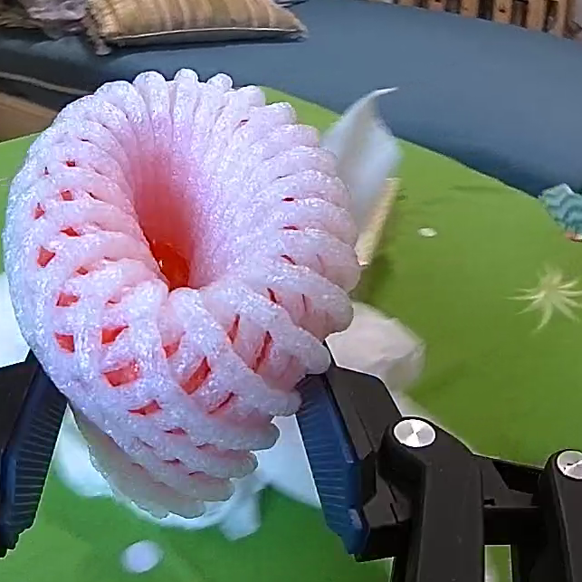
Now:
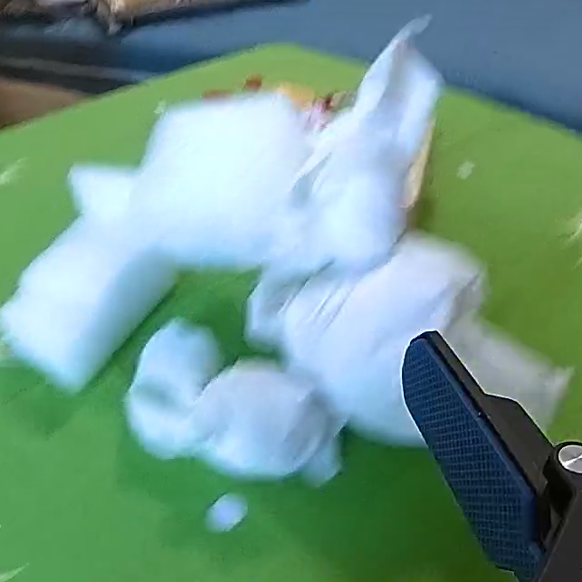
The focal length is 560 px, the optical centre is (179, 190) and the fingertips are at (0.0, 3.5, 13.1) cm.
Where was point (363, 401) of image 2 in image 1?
[285, 462]
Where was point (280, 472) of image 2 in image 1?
[198, 521]
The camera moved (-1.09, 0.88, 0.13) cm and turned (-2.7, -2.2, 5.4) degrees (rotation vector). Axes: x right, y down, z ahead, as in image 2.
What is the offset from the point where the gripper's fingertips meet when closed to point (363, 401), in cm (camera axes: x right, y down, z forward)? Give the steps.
In image 1: (285, 462)
Lens distortion: too large to triangulate
Estimated depth ≈ 16.1 cm
Right of the camera ≈ 5.8 cm
Down from the camera ≈ 6.7 cm
From the fingertips = (right, down, depth) - fingertips = (5.8, 6.7, 16.1) - (0.0, 3.5, 13.1) = (5.8, 3.2, 3.0) cm
Is that point where the fingertips would close? no
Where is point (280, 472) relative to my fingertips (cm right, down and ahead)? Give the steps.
In image 1: (198, 521)
Lens distortion: too large to triangulate
Estimated depth ≈ 17.1 cm
Right of the camera ≈ 3.4 cm
Down from the camera ≈ 9.6 cm
From the fingertips = (right, down, depth) - fingertips = (3.4, 9.6, 17.1) - (0.0, 3.5, 13.1) = (3.4, 6.1, 4.0) cm
Is that point where the fingertips would close? no
